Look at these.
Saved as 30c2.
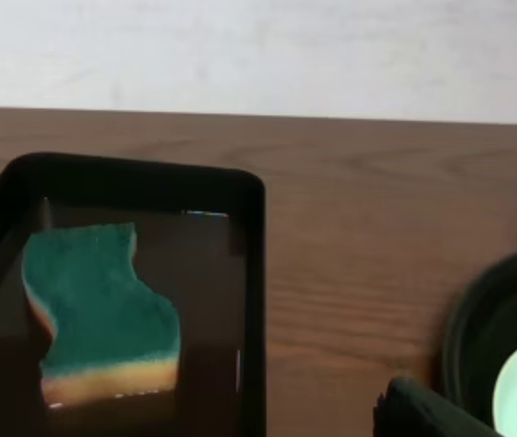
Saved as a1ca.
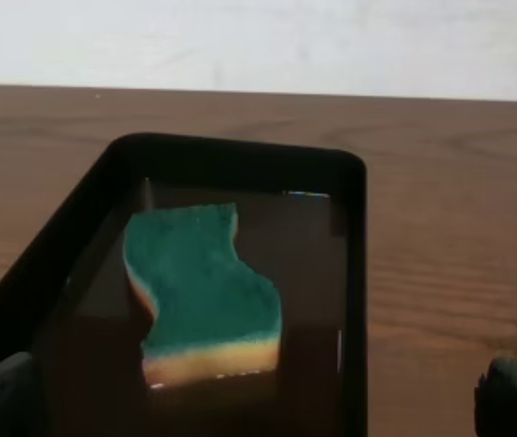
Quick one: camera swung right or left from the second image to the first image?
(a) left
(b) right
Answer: (b)
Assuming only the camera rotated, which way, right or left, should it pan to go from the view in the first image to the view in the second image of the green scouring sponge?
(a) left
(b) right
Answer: (a)
